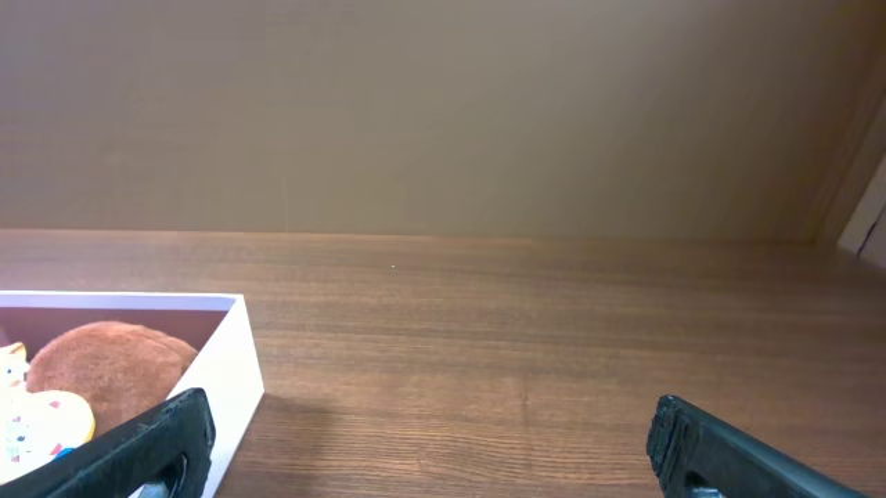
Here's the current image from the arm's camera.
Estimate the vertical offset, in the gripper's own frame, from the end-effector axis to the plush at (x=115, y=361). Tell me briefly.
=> The gripper should go 4.0 inches down.
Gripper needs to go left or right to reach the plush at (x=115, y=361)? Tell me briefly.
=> It's left for the plush at (x=115, y=361).
